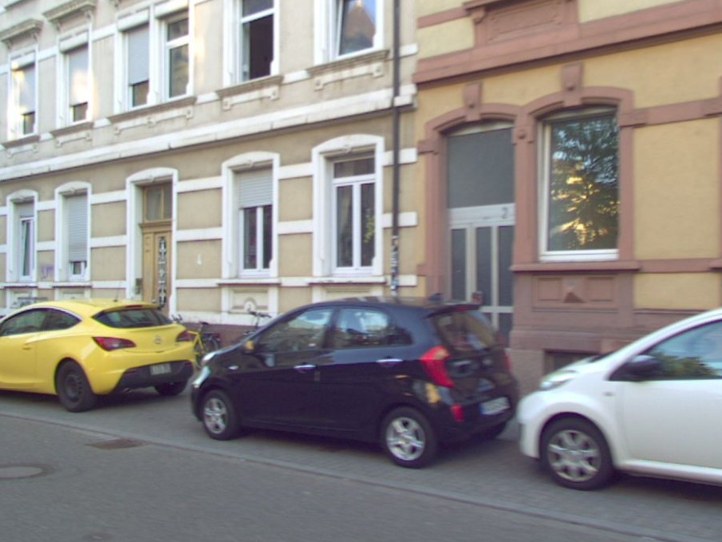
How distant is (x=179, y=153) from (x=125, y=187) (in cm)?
188

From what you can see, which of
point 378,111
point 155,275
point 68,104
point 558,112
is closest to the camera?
point 558,112

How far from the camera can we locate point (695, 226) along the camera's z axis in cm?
979

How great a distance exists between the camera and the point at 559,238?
11897 millimetres

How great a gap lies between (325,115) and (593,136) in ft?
14.4

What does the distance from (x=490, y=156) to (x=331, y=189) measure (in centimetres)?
307

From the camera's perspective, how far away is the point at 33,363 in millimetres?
10786

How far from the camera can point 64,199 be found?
18849 millimetres

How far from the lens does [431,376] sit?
22.8 feet

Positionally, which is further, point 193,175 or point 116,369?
point 193,175

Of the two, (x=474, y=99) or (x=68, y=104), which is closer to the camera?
(x=474, y=99)

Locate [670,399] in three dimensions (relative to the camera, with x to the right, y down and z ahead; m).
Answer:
(2.22, 0.90, 5.79)

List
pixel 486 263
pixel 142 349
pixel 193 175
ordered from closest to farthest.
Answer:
pixel 142 349 → pixel 486 263 → pixel 193 175

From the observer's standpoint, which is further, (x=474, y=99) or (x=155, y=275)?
(x=155, y=275)

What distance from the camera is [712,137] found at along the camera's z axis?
9715 mm

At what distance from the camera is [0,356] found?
36.9 ft

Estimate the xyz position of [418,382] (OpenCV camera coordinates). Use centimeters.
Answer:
(50, 95, 702)

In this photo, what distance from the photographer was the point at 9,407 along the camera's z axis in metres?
11.1

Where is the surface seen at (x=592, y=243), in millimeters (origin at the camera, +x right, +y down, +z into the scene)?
(3684, -419, 12857)

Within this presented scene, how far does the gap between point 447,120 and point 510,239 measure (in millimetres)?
2027

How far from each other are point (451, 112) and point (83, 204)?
10.3 meters

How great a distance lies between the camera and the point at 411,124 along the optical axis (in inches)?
489

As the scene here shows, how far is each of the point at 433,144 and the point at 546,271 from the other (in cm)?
263
